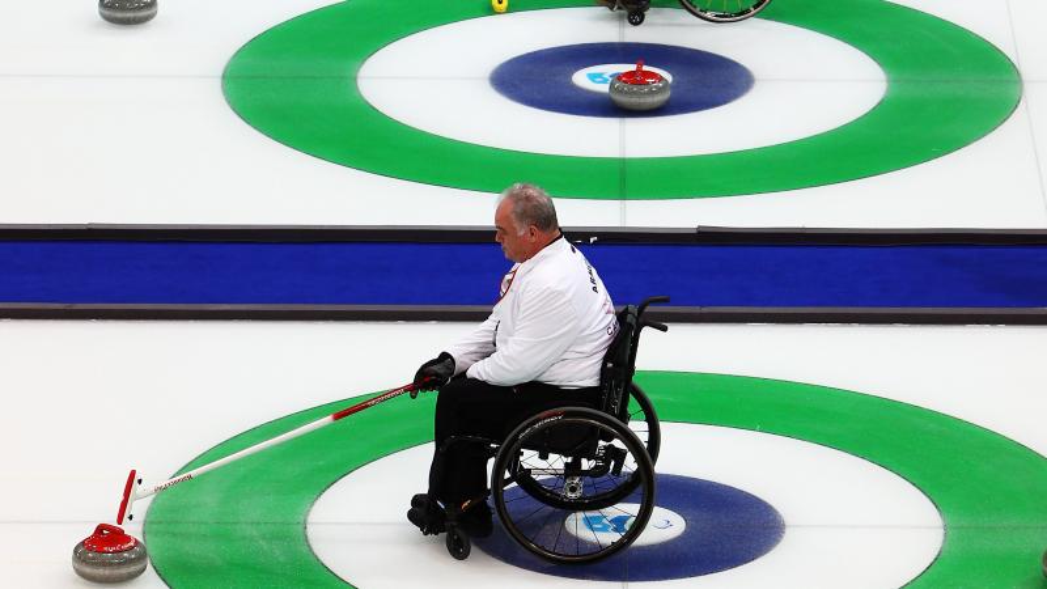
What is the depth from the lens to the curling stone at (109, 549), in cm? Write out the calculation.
Edge pixels: (71, 556), (148, 556)
Real span across the line of sight ≈ 28.6 cm
Span in the image = 148 − 71 = 77 px
Focal length ≈ 4320 px
Distance from the camera = focal length × real span / span in the image = 4320 × 28.6 / 77 = 1604.6 cm
